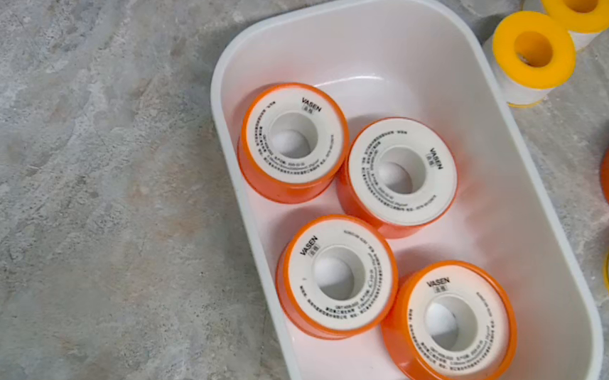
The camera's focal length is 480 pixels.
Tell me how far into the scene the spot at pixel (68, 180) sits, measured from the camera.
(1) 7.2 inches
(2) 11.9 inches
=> 2
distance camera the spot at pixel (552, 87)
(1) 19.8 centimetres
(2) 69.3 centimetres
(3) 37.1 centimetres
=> 3
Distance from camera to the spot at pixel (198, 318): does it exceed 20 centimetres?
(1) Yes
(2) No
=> 1
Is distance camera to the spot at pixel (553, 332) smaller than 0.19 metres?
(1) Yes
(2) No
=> 2
